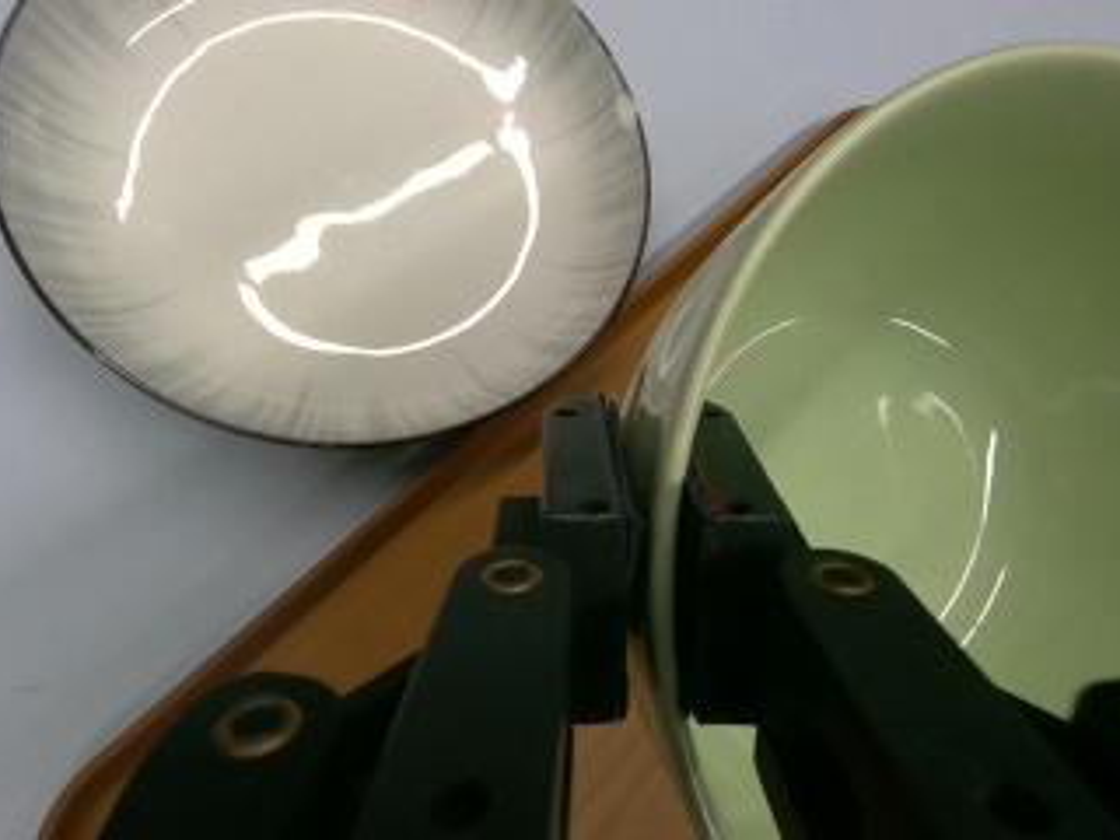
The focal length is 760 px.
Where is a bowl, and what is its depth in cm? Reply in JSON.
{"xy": [323, 187], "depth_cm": 29.4}
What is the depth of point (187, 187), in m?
0.27
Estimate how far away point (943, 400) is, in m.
0.19
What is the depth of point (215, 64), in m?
0.29
